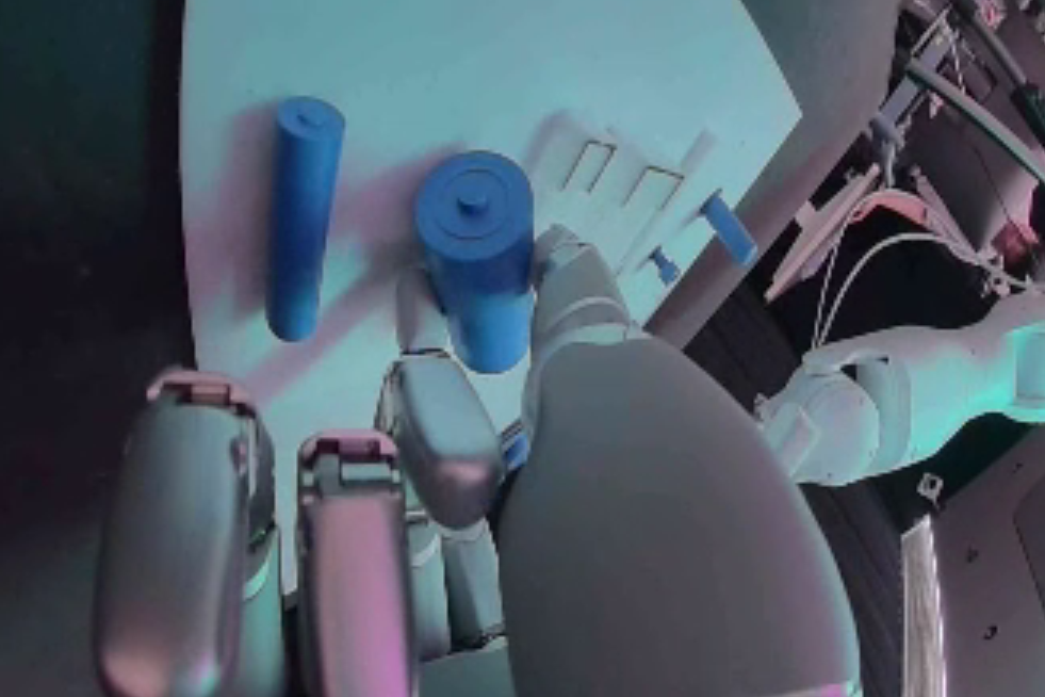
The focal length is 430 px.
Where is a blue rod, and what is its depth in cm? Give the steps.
Position in the image: (301, 215)
Edges: (279, 336), (313, 99)
Size in pixels = sqrt((313 - 279)^2 + (336 - 99)^2) = 239 px
Physical size ≈ 4.8 cm
Distance = focal length * physical size / size in pixels = 430 * 4.8 / 239 = 8.6 cm
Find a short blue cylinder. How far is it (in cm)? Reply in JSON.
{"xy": [480, 241], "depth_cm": 11.0}
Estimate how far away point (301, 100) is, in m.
0.072
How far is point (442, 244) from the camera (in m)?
0.110
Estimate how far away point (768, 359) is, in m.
2.040
